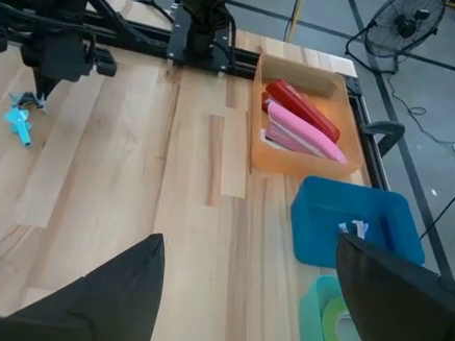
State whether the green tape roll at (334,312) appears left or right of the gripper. right
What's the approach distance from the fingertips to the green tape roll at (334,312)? 270 millimetres
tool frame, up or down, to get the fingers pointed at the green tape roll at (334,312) down
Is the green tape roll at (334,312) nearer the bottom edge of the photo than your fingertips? yes
